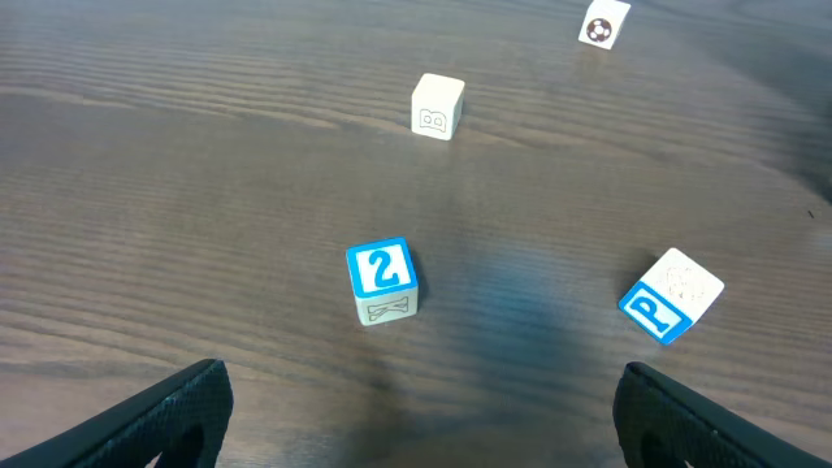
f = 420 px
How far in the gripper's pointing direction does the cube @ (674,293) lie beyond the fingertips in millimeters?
96 mm
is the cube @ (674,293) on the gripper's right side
yes
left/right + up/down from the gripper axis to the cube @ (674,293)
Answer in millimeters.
122 mm to the right; 40 mm down
